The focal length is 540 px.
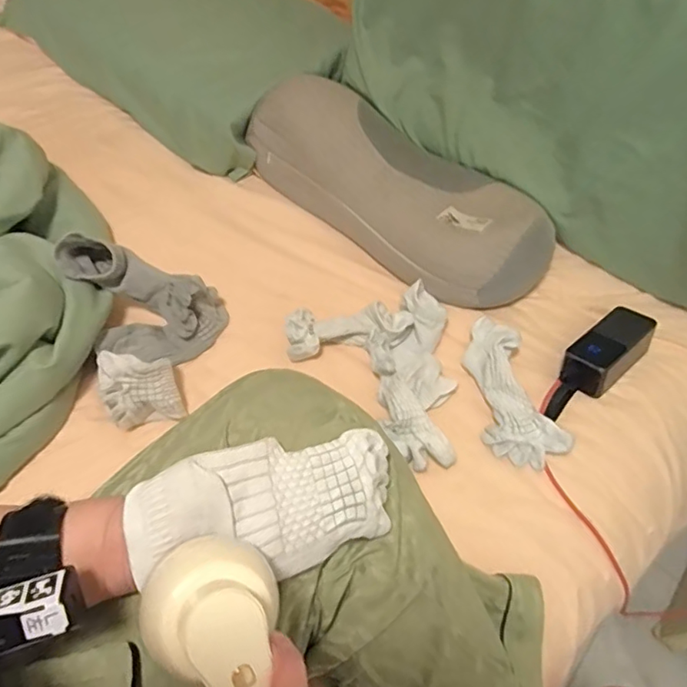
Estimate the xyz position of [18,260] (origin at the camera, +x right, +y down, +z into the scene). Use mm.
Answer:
(-381, -98, 637)

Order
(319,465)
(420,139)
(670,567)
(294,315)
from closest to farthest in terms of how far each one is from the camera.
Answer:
(319,465) < (294,315) < (420,139) < (670,567)

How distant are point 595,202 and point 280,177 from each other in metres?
0.45

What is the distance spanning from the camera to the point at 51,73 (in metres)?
0.99

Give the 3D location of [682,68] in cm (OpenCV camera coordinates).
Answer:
(37.5, -30.4, 60.2)

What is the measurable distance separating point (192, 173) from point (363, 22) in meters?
0.35

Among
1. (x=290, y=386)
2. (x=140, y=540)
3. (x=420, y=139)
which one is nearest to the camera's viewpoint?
(x=140, y=540)

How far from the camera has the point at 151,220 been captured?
816 mm

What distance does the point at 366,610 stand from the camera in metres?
0.40

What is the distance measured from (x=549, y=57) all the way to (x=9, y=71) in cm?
91.4

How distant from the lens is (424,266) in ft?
2.32

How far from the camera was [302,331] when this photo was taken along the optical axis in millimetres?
666

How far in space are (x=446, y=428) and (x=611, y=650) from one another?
65.1 cm

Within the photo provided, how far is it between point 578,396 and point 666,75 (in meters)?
0.38

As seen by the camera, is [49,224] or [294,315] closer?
[294,315]

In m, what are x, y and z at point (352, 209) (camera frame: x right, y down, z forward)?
(0.012, -0.186, 0.754)

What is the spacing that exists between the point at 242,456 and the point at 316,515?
6.6 centimetres

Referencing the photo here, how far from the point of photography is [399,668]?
41.5cm

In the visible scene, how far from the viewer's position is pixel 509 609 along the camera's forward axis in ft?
1.69

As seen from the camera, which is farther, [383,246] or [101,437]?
[383,246]

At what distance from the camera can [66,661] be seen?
340 mm

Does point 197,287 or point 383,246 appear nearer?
point 197,287

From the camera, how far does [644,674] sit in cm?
92.2
